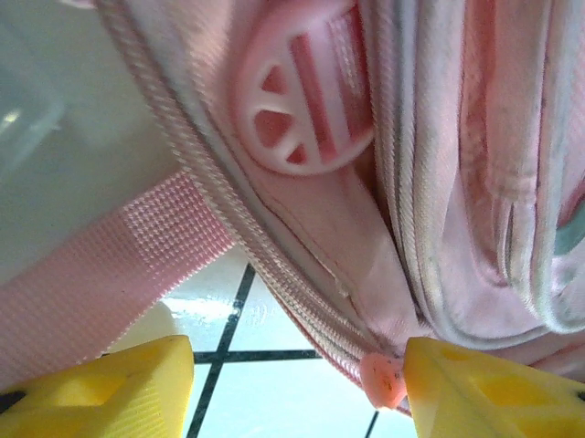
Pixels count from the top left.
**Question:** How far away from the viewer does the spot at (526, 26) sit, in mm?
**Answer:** 72 mm.

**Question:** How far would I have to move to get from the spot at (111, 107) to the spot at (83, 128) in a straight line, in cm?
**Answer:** 0.7 cm.

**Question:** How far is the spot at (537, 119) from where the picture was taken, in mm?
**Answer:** 79 mm.

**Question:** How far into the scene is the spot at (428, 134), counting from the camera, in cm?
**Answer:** 7.5 cm.

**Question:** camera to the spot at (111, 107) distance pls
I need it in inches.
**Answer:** 2.8 in.

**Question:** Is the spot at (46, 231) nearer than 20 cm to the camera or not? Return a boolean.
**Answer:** True

